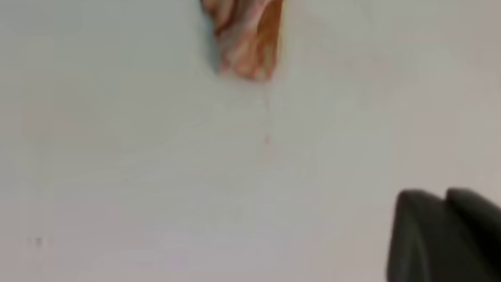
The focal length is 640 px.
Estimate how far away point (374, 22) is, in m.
0.501
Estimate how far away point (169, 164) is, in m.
0.473
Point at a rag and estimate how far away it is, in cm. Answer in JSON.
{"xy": [245, 26], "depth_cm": 47.5}
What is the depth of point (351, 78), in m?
0.491
